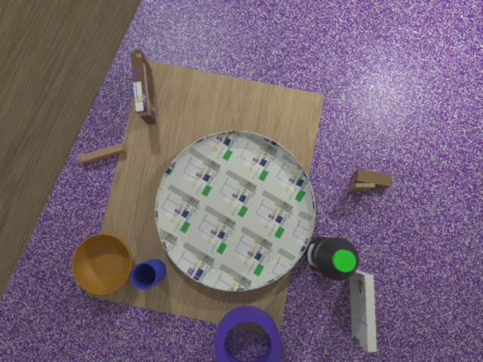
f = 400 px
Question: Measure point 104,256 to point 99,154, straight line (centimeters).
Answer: 18

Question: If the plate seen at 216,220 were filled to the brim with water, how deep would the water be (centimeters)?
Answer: 2

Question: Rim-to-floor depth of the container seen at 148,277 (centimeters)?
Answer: 7

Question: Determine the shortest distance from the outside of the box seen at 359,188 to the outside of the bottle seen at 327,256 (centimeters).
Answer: 9

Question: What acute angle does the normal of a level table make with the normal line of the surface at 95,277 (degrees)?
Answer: 41

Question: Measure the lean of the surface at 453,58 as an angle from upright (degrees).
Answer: 90

